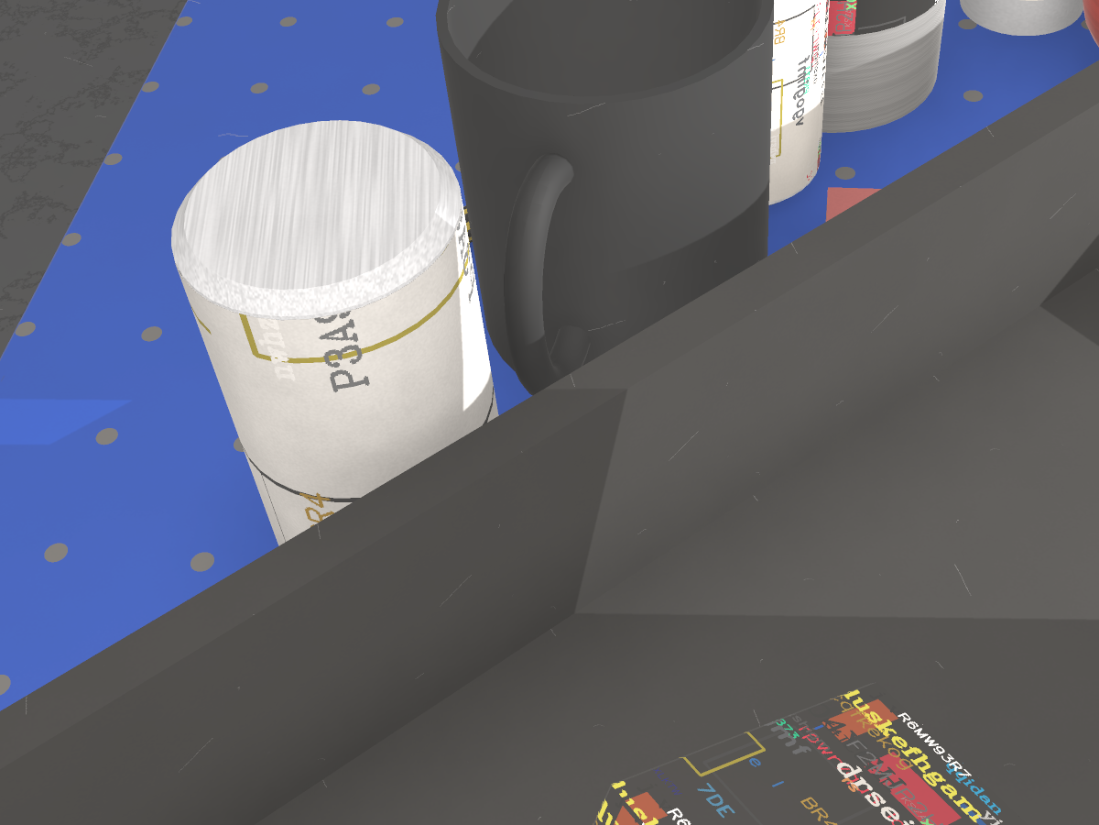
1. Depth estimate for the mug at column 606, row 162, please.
0.384 m
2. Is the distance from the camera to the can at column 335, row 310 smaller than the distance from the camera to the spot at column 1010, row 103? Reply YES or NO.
YES
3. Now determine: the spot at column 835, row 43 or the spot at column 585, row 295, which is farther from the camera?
The spot at column 835, row 43
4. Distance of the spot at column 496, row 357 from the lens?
0.471 m
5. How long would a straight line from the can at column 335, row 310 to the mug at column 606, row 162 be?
0.099 m
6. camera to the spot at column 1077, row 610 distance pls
0.387 m
